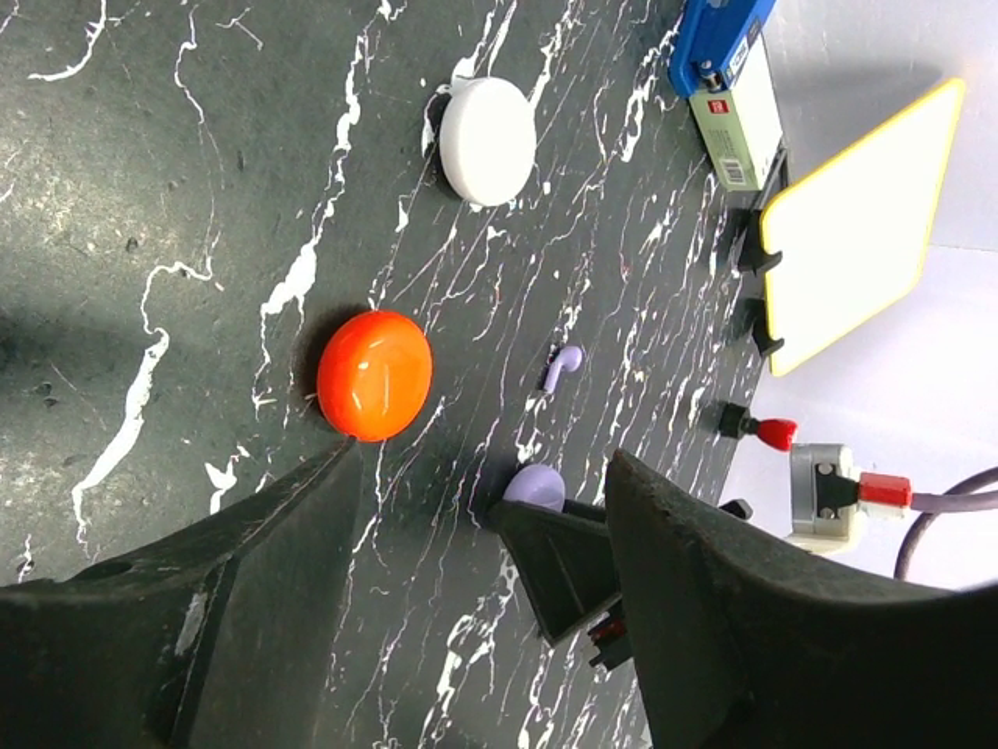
**Question:** gripper pushed 30 centimetres where it points... still short of the purple earbud at pixel (569, 358)? Answer yes or no.
**Answer:** No

**Question:** lateral delta fingertips to the purple earbud at pixel (569, 358)
(in cm) Positive means right.
**Answer:** 4.8

